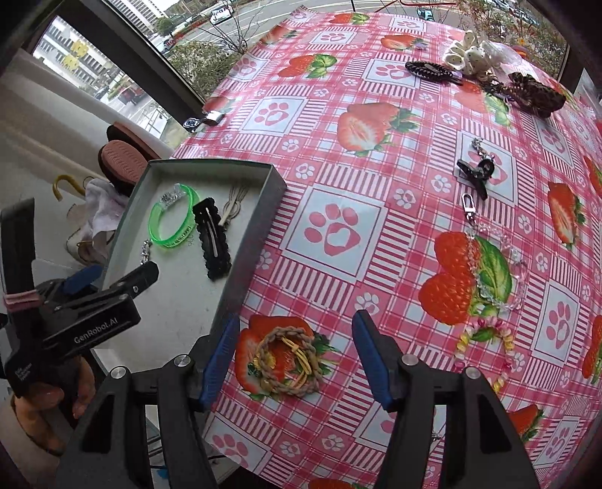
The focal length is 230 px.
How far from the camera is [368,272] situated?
17.6 centimetres

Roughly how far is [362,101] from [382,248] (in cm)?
17.8

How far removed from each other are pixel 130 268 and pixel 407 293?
0.333m

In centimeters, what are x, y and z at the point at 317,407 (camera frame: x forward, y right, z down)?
(16.3, 1.9, 12.6)

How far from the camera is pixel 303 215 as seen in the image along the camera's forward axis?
20.4 centimetres

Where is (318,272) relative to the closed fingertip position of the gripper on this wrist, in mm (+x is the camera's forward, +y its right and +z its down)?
(59, 18, -24)

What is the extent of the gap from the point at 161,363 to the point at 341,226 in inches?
9.55

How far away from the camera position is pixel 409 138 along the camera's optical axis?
18.8 centimetres

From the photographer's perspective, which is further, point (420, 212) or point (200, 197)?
point (200, 197)

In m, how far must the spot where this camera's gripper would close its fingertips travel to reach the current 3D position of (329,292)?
0.059

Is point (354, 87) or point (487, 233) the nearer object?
point (487, 233)

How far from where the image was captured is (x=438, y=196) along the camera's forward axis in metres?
0.170

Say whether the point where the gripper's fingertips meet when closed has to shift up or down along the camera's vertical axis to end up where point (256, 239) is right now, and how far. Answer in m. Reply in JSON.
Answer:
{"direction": "up", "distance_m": 0.051}

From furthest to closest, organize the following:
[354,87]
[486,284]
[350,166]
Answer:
[354,87] → [350,166] → [486,284]

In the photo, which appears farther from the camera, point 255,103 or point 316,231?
point 255,103

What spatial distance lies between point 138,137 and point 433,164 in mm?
677

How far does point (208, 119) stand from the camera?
28.7cm

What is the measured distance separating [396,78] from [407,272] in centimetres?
24.9

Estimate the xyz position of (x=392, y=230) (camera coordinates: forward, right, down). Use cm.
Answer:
(17.7, 8.0, -2.1)

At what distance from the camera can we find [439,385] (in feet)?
0.206

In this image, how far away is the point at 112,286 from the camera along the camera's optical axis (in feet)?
0.419

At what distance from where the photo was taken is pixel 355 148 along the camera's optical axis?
0.205 meters

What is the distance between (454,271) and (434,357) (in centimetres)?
7.0

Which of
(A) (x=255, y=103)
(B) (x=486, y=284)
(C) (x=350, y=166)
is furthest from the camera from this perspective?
(A) (x=255, y=103)

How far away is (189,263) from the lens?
22.6 cm

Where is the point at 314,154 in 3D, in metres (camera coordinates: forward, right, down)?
(0.218, 0.020, -0.104)

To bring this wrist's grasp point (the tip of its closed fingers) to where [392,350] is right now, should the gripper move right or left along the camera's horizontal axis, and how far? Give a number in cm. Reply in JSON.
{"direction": "right", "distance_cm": 3.8}
